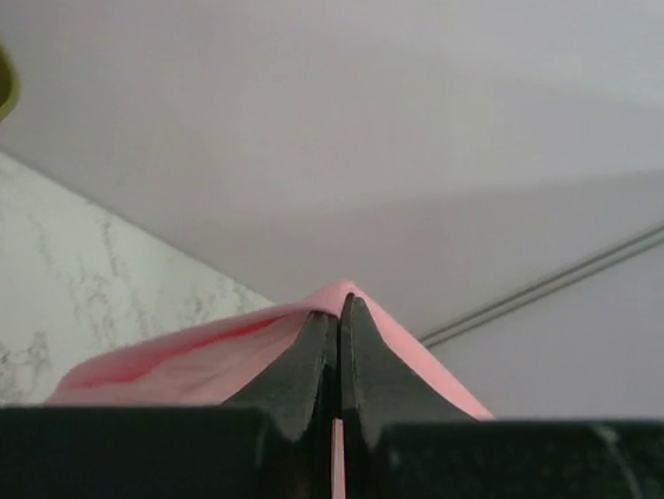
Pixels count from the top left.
Give the depth of the point at 564,315 relative to the camera. Report lengths in cm. Just the number.
Answer: 100.4
Give the depth of the point at 146,147 relative to the camera. Report lengths in cm. Just the number.
Answer: 71.6
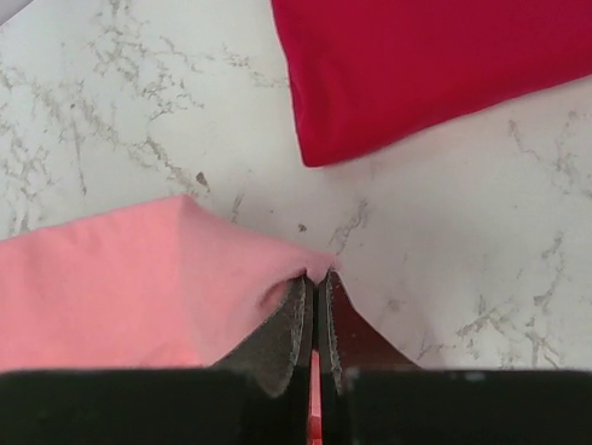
Give the depth of the point at 466,115 relative to the camera. Report lengths in cm. Just the number.
Answer: 27.7
Give the depth of the point at 143,198 relative to the camera. Report lengths in cm. Just the number.
Answer: 37.5
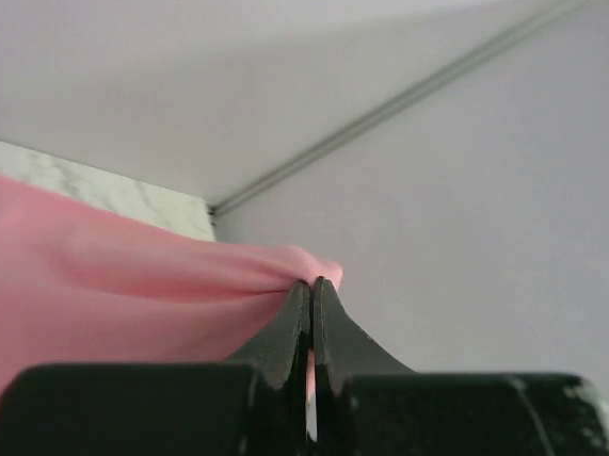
Give the depth of the point at 334,26 relative to the camera. Report lengths in cm. Just the number.
Answer: 64.3
Give the depth of the point at 496,272 relative to the camera. Report lengths in cm. Just the number.
Answer: 76.1
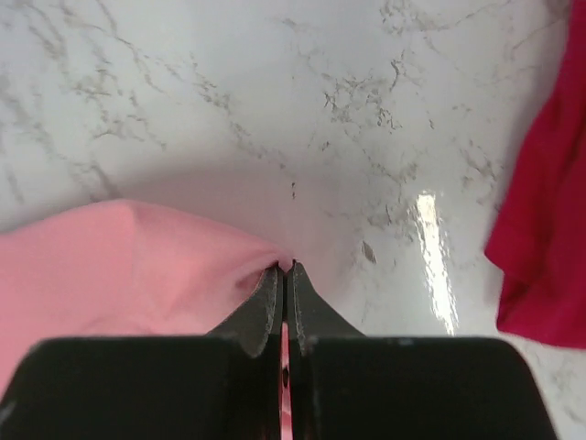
Give the depth of the point at 497,213 relative to the camera. Report lengths in cm. Just the number.
Answer: 18.0
Give the depth of the point at 171,40 relative to the camera. Report lengths in cm. Just the number.
Answer: 20.3
